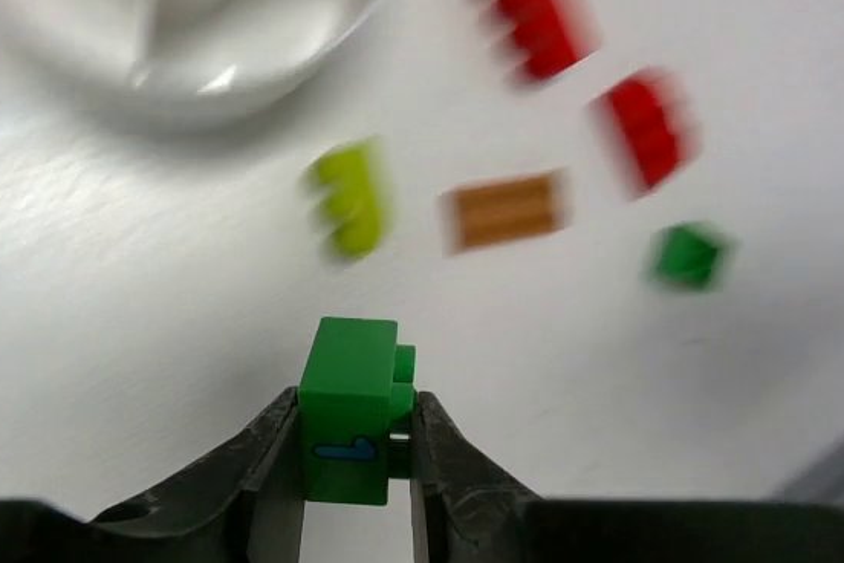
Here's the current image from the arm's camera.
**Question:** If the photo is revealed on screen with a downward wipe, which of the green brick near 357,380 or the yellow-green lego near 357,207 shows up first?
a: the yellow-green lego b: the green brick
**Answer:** a

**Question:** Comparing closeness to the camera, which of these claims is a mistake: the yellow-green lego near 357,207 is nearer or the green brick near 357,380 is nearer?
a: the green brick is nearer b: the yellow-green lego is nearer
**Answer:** b

